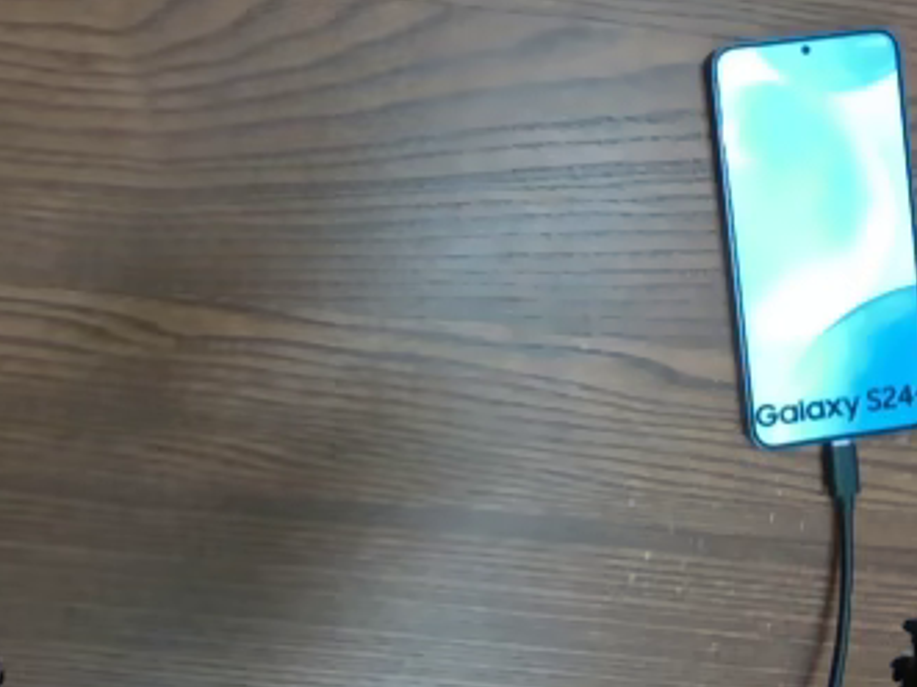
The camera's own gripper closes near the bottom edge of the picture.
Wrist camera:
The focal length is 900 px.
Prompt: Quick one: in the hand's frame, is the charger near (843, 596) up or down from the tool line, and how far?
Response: 0.178 m down

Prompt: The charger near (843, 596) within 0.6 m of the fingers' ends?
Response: Yes

